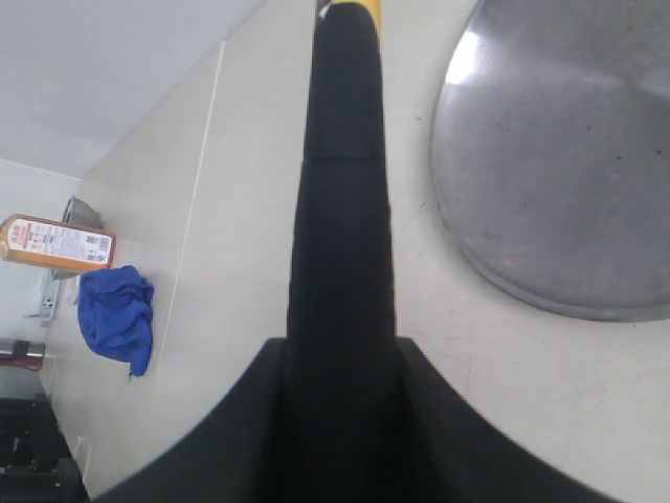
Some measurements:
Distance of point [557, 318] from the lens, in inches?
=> 8.9 in.
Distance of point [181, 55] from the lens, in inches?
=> 31.9 in.
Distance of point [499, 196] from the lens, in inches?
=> 10.1 in.
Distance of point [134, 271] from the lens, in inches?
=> 31.6 in.
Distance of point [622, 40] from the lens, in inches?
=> 8.9 in.
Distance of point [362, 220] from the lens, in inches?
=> 3.9 in.
